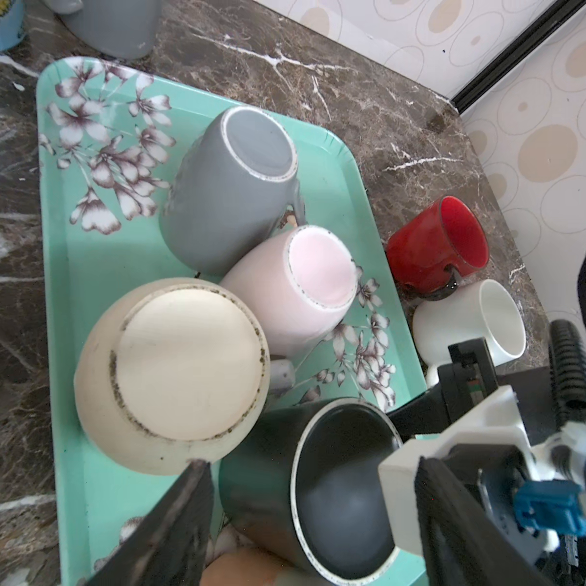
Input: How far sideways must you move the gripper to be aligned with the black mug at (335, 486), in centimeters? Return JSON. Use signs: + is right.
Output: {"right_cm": 1.1}
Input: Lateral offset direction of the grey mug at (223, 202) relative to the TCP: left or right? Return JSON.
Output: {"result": "left"}
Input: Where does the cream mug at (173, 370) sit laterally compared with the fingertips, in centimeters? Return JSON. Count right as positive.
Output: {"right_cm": -6.0}
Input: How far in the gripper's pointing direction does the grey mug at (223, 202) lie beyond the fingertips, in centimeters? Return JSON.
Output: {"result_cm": 14.4}
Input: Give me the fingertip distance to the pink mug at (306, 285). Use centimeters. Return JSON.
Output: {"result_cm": 10.4}
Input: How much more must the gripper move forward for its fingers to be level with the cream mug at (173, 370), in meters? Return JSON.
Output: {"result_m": 0.049}
